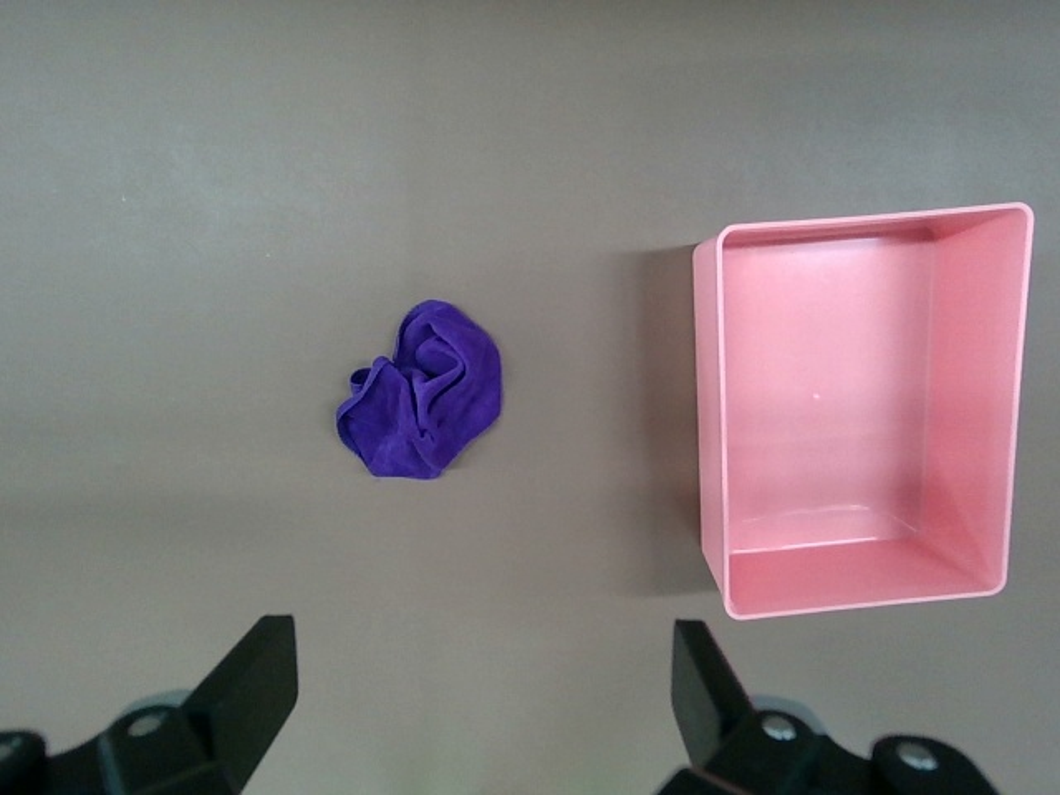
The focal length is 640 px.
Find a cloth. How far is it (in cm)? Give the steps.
Pixel: (418, 406)
Edge pixels: (361, 457), (485, 333)
Apparent size = √((485 - 361)² + (457 - 333)²) = 175 px
True size ≈ 16.0 cm
Depth = focal length × true size / apparent size = 640 × 16.0 / 175 = 58.5 cm
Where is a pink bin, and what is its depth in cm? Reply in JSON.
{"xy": [858, 340], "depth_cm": 58.6}
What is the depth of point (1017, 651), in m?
0.656
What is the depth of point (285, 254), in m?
0.561
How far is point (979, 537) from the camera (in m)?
0.543
